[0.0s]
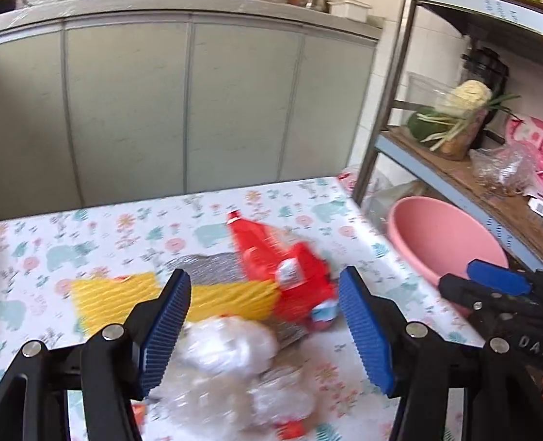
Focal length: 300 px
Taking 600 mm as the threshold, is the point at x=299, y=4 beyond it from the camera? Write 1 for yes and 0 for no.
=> 1
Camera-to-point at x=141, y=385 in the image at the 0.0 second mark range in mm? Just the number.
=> 64
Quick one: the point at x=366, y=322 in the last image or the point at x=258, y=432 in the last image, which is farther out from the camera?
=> point at x=258, y=432 in the last image
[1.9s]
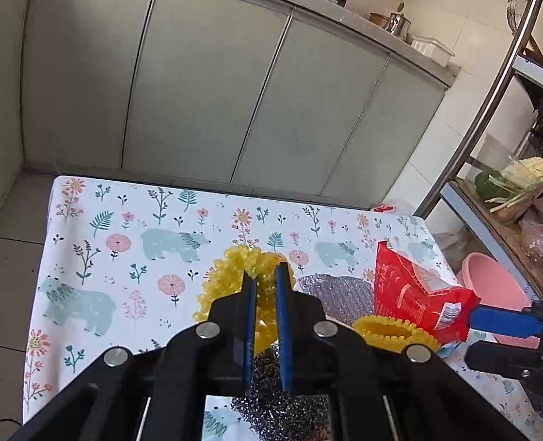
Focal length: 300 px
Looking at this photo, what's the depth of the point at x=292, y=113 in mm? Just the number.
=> 949
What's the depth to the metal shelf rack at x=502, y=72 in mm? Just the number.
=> 490
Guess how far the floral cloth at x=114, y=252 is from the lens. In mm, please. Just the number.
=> 229
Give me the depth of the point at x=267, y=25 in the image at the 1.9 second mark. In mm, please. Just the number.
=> 720
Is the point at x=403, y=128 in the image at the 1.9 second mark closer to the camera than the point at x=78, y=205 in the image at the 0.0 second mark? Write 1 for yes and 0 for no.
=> 0
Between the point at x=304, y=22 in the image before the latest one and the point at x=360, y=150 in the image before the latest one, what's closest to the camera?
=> point at x=304, y=22 in the image before the latest one
